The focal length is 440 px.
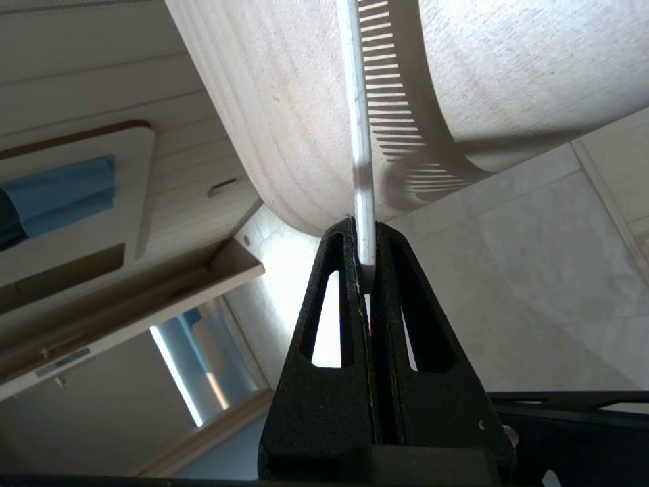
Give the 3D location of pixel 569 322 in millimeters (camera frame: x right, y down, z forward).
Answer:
(580, 187, 1031)

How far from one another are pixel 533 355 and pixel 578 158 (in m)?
0.569

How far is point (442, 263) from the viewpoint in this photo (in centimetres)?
126.6

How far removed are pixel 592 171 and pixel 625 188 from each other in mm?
64

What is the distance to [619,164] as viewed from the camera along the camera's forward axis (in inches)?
31.08

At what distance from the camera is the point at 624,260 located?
2.826 feet

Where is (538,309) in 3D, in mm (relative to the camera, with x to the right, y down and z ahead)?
(529, 164, 1080)

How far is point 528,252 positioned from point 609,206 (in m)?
0.222

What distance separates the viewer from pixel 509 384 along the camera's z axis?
1.270 m

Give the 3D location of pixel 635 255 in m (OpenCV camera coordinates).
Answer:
(0.602, 0.023, 0.842)

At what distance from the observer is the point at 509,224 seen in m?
1.026

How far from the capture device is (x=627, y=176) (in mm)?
790

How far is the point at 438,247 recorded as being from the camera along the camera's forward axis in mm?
1247

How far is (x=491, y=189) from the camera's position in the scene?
3.356 feet

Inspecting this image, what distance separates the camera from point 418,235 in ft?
4.216
